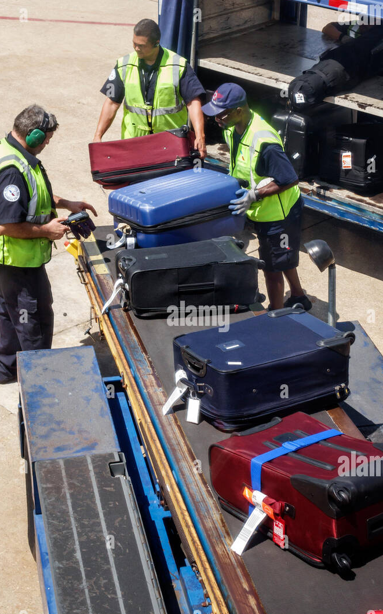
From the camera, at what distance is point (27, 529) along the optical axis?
4245mm

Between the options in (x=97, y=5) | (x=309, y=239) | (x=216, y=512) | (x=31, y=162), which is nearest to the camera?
(x=216, y=512)

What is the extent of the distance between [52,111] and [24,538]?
21.7ft

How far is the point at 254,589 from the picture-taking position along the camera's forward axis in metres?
2.77

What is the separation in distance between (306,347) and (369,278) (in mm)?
3561

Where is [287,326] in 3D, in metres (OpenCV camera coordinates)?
(0.46, 0.09, 3.80)

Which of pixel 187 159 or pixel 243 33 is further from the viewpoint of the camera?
pixel 243 33

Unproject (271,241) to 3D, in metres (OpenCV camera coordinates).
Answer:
(0.55, -0.45, 5.50)

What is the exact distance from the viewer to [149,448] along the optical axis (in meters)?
3.81

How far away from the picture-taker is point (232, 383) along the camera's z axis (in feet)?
11.1

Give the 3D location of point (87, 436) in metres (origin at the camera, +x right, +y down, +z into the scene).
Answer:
(-0.49, 0.61, 3.71)

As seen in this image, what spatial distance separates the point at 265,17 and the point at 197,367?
6240mm

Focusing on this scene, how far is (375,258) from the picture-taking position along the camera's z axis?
23.9ft

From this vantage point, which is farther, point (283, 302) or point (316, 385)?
point (283, 302)

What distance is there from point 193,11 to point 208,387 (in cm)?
486

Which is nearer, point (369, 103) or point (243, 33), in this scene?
point (369, 103)

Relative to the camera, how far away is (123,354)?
434 centimetres

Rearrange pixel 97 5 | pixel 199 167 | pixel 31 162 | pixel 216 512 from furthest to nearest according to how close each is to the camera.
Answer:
1. pixel 97 5
2. pixel 199 167
3. pixel 31 162
4. pixel 216 512

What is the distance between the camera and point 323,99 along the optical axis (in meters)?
6.65

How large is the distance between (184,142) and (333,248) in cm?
228

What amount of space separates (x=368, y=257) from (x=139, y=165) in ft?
8.72

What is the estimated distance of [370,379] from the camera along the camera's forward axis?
466 cm

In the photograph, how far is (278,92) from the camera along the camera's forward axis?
812 cm
